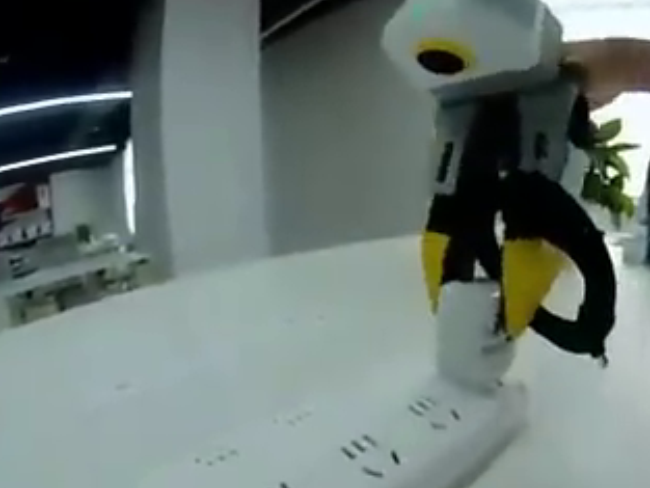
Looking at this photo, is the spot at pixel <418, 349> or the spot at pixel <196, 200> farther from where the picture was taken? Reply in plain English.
Farther: the spot at pixel <196, 200>
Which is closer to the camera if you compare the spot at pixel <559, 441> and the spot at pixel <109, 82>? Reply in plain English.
Going with the spot at pixel <559, 441>.
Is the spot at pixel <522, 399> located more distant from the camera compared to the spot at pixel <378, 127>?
no
